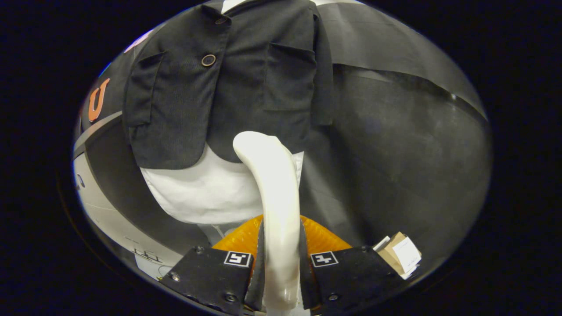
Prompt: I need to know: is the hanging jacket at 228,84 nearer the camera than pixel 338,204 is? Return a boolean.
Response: true

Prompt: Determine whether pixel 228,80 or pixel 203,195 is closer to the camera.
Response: pixel 228,80

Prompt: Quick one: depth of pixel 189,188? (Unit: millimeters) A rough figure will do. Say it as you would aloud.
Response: two hundred two millimetres

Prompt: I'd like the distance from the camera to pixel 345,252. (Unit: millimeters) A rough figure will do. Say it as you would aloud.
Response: sixty-three millimetres

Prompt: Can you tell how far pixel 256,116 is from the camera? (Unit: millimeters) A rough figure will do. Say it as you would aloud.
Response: one hundred ninety-four millimetres

